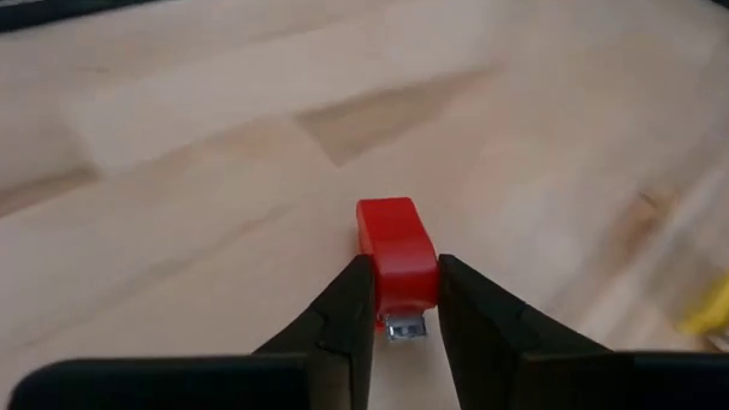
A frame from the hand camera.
Looking at this photo, what's the depth of the red stapler located at column 396, row 254?
Answer:
0.099m
Pick the farther one: the point at column 692, row 36 or the point at column 31, row 128.
Answer:
The point at column 692, row 36
What is the direct line distance between the point at column 600, row 173 and the red stapler located at column 396, row 254?
Answer:
0.125m
